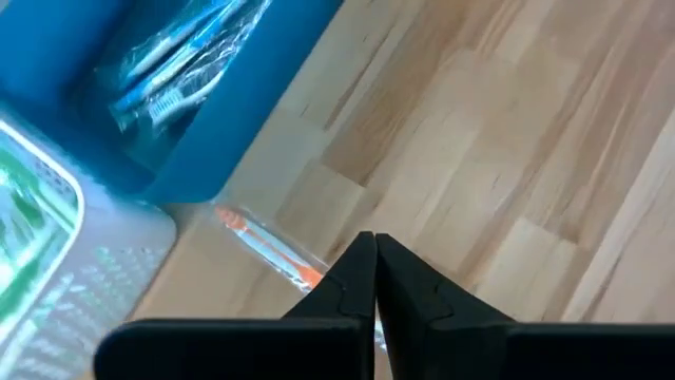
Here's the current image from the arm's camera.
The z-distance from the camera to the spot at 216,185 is 23.8 cm.
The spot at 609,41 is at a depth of 21.4 cm.
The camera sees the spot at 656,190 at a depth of 19.2 cm.
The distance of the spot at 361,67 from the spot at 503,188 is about 12.7 cm.
